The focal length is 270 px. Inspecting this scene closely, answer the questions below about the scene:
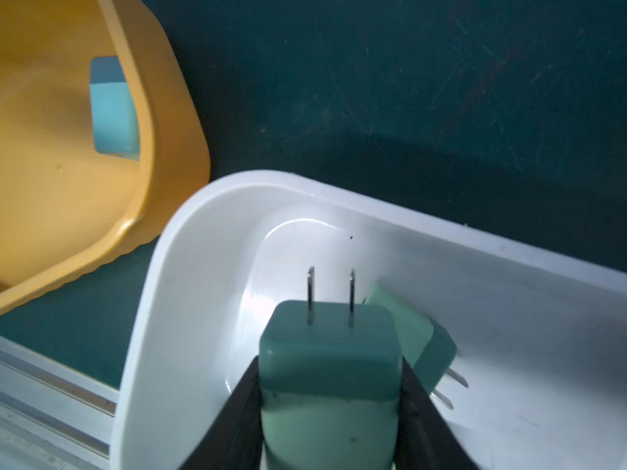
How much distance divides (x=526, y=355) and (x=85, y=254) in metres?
0.219

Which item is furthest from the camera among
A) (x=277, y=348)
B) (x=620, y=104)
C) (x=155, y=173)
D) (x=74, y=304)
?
(x=74, y=304)

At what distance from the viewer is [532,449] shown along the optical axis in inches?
5.78

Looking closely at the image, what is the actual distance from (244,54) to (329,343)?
0.169 metres

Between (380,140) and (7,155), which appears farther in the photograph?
(7,155)

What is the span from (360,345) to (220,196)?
7.2 cm

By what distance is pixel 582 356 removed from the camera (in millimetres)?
140

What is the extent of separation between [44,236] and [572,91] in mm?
341

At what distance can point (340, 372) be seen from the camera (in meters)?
0.072

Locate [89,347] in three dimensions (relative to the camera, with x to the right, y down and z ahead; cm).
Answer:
(-15.8, 7.4, 19.6)

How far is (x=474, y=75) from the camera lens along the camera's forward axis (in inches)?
5.66

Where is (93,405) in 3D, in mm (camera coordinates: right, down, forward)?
(-155, 112, 197)

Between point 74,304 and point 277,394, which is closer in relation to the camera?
point 277,394

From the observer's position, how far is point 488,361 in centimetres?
14.8

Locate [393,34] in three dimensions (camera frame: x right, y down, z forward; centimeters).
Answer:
(4.6, -10.8, 15.0)

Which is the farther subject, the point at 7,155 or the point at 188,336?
the point at 7,155

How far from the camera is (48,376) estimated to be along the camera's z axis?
0.666ft

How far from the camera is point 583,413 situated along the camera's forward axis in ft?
0.463

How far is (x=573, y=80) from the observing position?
13.5 cm

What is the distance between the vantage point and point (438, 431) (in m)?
0.067

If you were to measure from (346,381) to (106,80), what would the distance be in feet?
0.558

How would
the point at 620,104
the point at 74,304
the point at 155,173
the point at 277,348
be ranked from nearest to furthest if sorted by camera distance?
1. the point at 277,348
2. the point at 155,173
3. the point at 620,104
4. the point at 74,304

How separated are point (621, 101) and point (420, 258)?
0.125m
